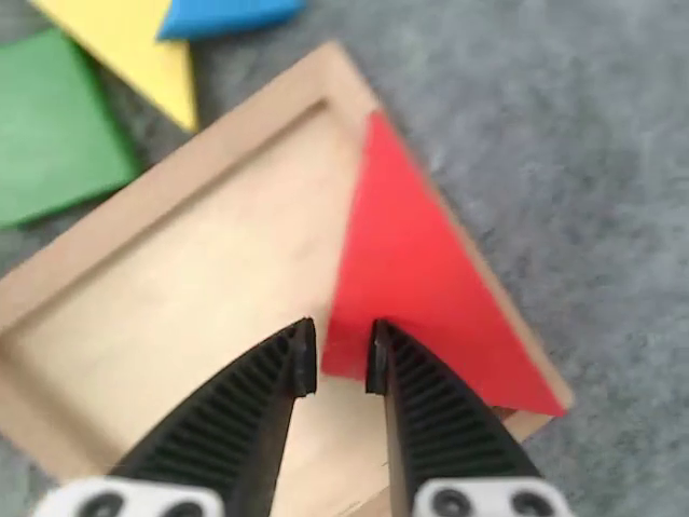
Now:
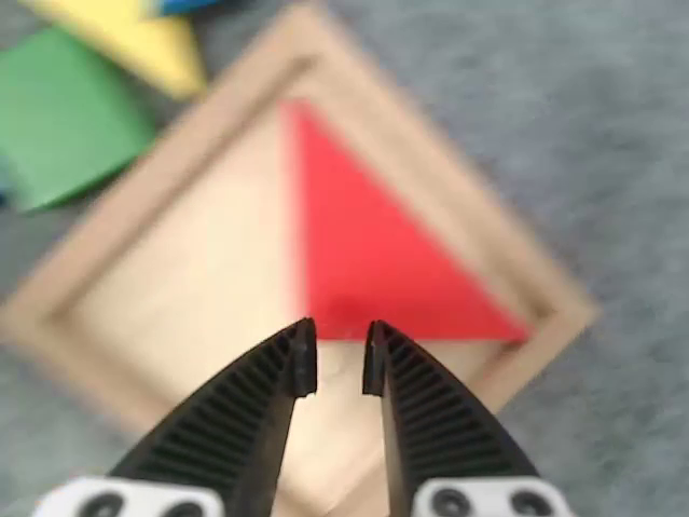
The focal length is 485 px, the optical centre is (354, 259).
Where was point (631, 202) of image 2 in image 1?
[647, 282]
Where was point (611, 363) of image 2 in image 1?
[600, 445]
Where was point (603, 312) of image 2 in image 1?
[599, 393]
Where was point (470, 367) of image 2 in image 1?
hidden
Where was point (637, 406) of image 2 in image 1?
[618, 491]
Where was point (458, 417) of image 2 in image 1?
on the gripper
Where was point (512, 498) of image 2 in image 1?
on the gripper
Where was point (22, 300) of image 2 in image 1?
out of view
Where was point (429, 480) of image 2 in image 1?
on the gripper
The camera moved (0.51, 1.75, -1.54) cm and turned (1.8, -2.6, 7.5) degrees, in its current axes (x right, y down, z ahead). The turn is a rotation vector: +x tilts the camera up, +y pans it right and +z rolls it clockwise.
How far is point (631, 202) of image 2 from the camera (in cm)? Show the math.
Same point in image 1: (647, 282)
Lens distortion: small
Without the rotation = (647, 282) rotated by (-1.8, 2.6, -7.5) degrees = (680, 257)
Disparity in y = 257 - 202 = 55 px
Pixels from centre = 257 - 259 = -2 px
Depth = (focal length * move down - pixels from centre * move ahead) / disparity = (485 * 1.75 - (-2) * (-1.54)) / 55 = (848.75 - 3.08) / 55 = 845.67 / 55 = 15.4 cm
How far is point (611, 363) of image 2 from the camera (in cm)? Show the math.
Same point in image 1: (600, 445)
Lens distortion: small
Without the rotation = (600, 445) rotated by (-1.8, 2.6, -7.5) degrees = (656, 431)
Disparity in y = 431 - 363 = 68 px
Pixels from centre = 431 - 259 = 172 px
Depth = (focal length * move down - pixels from centre * move ahead) / disparity = (485 * 1.75 - 172 * (-1.54)) / 68 = (848.75 - (-264.88)) / 68 = 1113.63 / 68 = 16.4 cm
